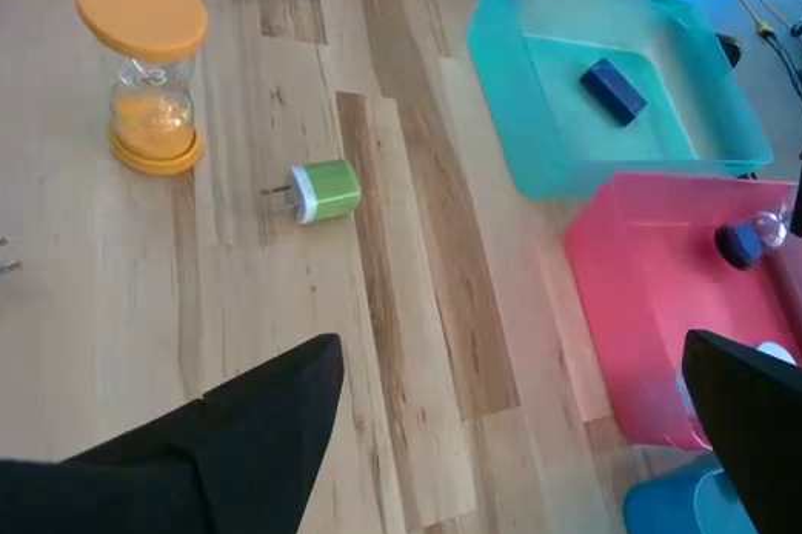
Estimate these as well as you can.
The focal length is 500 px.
<question>An arrow in the image starts at the small hourglass located at (744,242) and ends at the green plug located at (324,190). Ignoring vertical movement, which way does it point, left or right?</question>
<answer>left</answer>
<question>Trading the positions of the orange hourglass located at (156,71) and the small hourglass located at (744,242), which of them, the small hourglass located at (744,242) or the orange hourglass located at (156,71), moves to the left?</question>
<answer>the small hourglass</answer>
<question>If the photo were rotated 90 degrees clockwise, which would be further right: the orange hourglass located at (156,71) or the green plug located at (324,190)?</question>
<answer>the orange hourglass</answer>
<question>If this image were projected onto a thin screen and watched from in front of the screen, would the green plug located at (324,190) appear to the right or left of the orange hourglass located at (156,71)?</question>
<answer>right</answer>
<question>Assuming the small hourglass located at (744,242) and the orange hourglass located at (156,71) were identical in real size, which would cover more pixels, the orange hourglass located at (156,71) or the small hourglass located at (744,242)?</question>
<answer>the orange hourglass</answer>
<question>With +z pointing forward from the camera, does the orange hourglass located at (156,71) have the greater z coordinate compared with the small hourglass located at (744,242)?</question>
<answer>no</answer>
